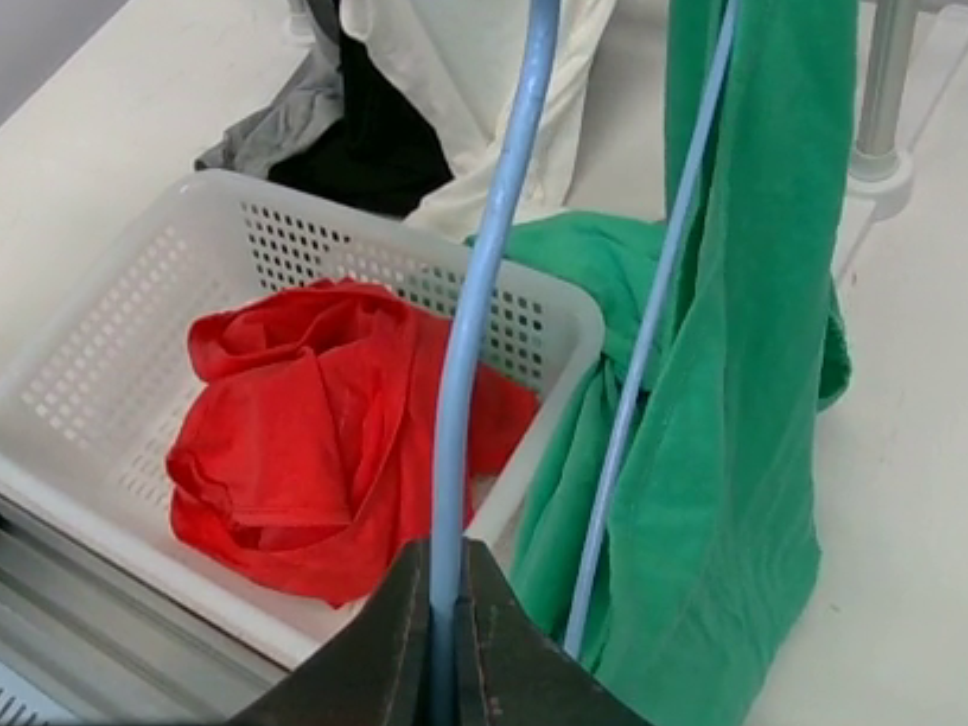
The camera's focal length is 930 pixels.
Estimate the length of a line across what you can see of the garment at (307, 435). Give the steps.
True size ≈ 18.6 cm
Edges: (280, 589), (335, 283)
Size in the image = √((335 - 280)² + (589 - 283)²) = 311 px
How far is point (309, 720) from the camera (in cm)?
7.6
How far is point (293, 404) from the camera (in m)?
0.503
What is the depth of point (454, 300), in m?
0.602
